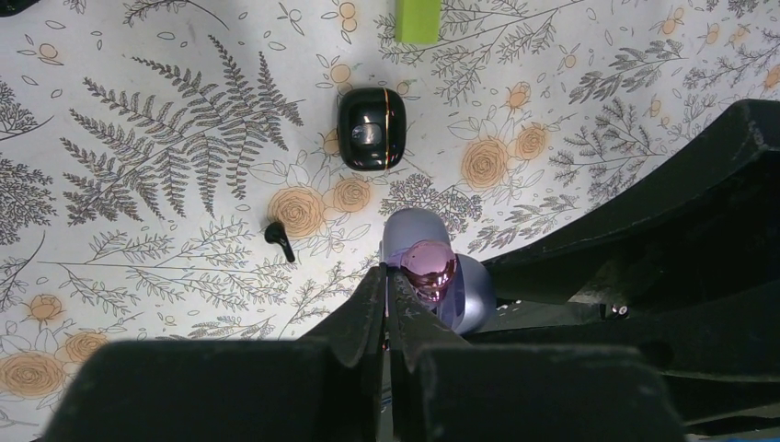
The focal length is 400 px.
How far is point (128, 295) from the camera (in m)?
0.269
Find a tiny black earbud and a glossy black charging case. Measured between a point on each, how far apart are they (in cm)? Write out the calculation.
Tiny black earbud: pixel (274, 235), depth ≈ 26.7 cm
Glossy black charging case: pixel (372, 112), depth ≈ 24.6 cm
Offset across the image ≈ 10.2 cm
Depth offset = 26.7 - 24.6 = 2.1 cm
Total distance = √(offset across the image² + depth offset²) = √(10.2² + 2.1²) = 10.4 cm
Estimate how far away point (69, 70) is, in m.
0.213
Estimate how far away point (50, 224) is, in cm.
23.9
